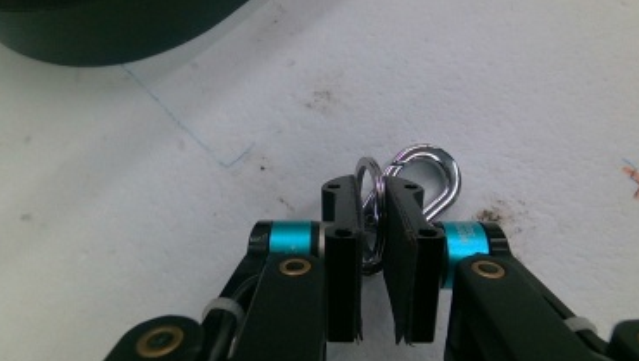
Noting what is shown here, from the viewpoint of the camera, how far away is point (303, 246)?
7.7cm

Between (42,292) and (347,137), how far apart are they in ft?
0.374

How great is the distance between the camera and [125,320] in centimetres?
12.0

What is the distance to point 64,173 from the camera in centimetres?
13.9

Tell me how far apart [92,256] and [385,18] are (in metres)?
0.137

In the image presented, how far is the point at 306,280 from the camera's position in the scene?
0.202ft

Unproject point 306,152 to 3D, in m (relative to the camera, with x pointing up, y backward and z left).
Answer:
(0.010, -0.132, 0.004)

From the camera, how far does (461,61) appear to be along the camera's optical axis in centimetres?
13.7

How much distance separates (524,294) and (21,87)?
0.186 m

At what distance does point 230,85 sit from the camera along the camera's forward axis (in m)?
0.144

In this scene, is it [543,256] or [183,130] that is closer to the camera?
[543,256]

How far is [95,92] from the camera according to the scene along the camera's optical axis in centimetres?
14.9

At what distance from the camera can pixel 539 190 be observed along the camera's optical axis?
0.119 meters

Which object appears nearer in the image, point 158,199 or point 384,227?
point 384,227

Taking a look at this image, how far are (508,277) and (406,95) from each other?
0.085 metres

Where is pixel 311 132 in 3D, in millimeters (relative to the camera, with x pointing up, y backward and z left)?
(17, -134, 3)

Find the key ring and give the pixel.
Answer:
(368,190)

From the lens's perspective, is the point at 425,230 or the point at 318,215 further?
the point at 318,215
